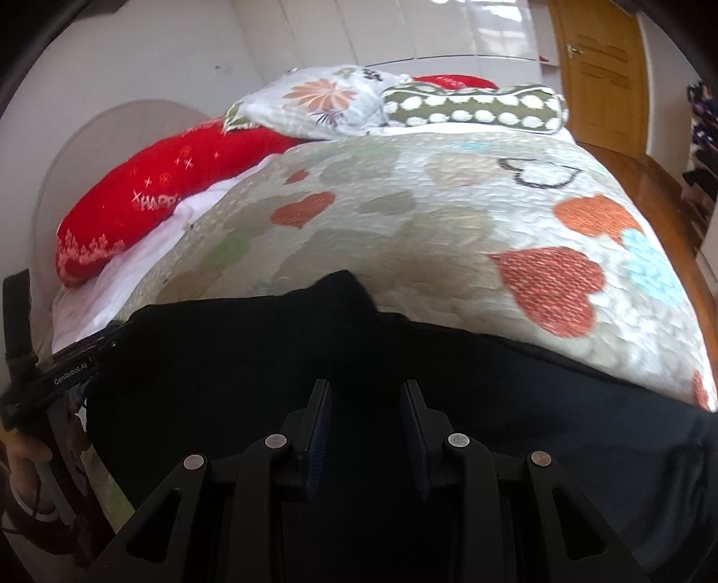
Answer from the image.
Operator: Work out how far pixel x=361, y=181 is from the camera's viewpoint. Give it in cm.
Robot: Depth: 35.1 cm.
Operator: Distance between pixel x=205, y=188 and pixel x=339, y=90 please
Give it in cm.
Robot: About 44.9 cm, straight-line.
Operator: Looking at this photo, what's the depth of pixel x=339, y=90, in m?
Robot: I'd say 0.544 m.
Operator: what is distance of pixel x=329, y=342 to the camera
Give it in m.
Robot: Roughly 0.149 m.
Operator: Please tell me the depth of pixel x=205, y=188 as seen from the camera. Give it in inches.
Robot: Its depth is about 24.4 in.
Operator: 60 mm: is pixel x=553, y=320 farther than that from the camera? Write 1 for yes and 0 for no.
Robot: 1
